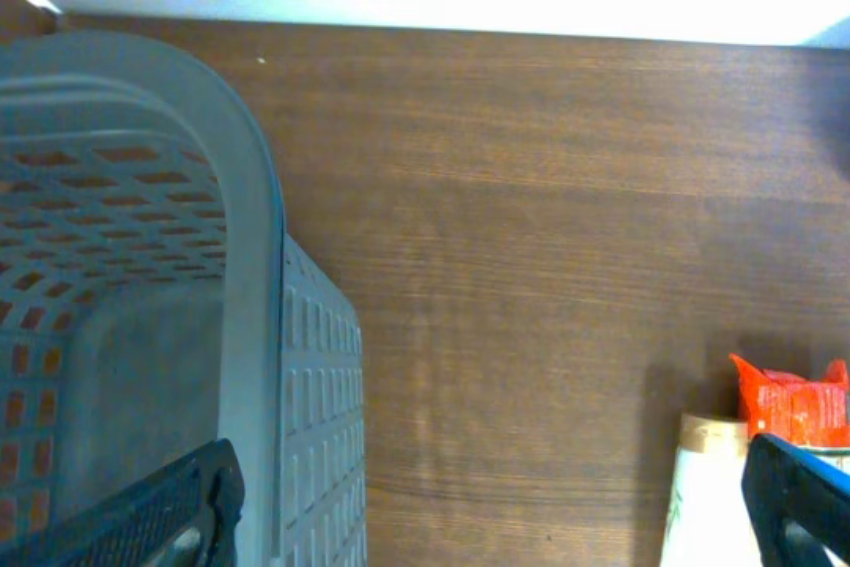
**If the gripper moves 50 centimetres in the direction it points, is it still short of the grey plastic basket at (x=177, y=333), or not?**
No.

**Work out how far left or right the red-topped packet at (x=797, y=408) is from the claw. Report lengths in cm.**
Right: 22.4 centimetres.

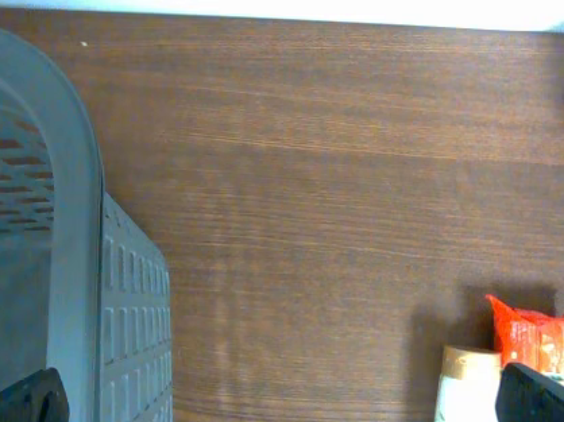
**If the gripper moves 9.2 centimetres in the direction it points, is it still short of the red-topped packet at (x=543, y=341), or not?**
Yes.

**Work out how far left or right the red-topped packet at (x=543, y=341) is from the claw. Report lengths in cm.**
Right: 22.4 centimetres.

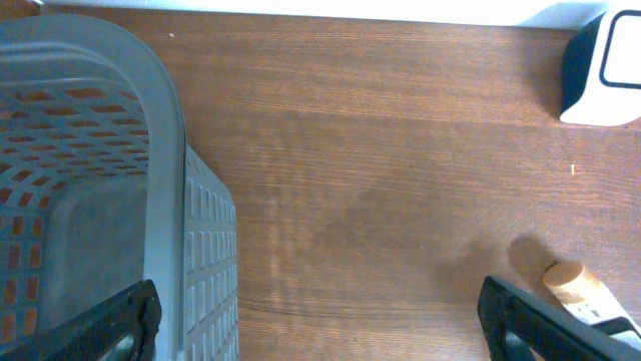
**If the gripper moves 50 centimetres in the direction it points, is it still short of the grey plastic basket at (x=118, y=210), or not?**
No.

**Work out how far left or right the grey plastic basket at (x=118, y=210) is from the claw. Report lengths in cm.**
Left: 27.1 centimetres.

